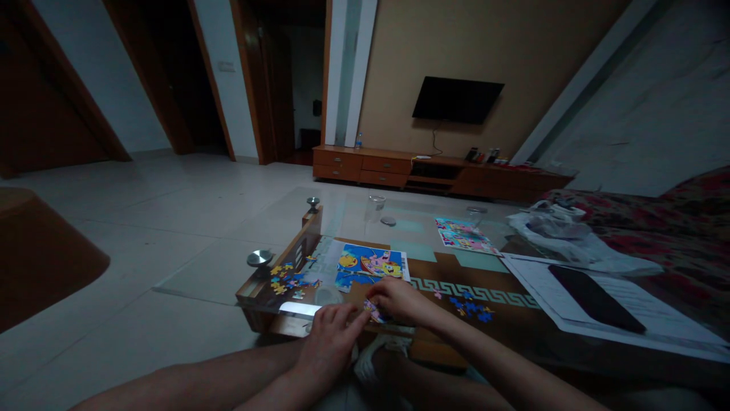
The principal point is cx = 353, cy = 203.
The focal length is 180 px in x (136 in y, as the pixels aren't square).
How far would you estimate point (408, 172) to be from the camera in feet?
5.581

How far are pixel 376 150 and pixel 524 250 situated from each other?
5.443ft

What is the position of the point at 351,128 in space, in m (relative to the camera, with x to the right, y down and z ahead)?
(-0.018, -1.010, 1.817)

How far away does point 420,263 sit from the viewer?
72.2 centimetres

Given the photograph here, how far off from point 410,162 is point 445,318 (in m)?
1.625

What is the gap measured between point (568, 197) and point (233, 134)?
10.210 feet

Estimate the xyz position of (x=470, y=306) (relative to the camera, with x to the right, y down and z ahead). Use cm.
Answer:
(22.9, 26.8, 34.7)

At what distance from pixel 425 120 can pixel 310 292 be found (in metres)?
2.074

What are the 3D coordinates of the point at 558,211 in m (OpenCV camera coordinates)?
(0.664, 0.035, 0.573)

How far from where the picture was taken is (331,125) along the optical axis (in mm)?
1817

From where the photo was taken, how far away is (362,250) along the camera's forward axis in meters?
0.459

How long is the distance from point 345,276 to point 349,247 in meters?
0.098

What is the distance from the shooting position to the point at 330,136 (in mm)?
1861

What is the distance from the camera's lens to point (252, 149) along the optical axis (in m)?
2.284

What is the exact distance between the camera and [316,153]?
1694 mm

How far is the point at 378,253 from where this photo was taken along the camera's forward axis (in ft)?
1.506

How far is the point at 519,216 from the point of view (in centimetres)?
68.1
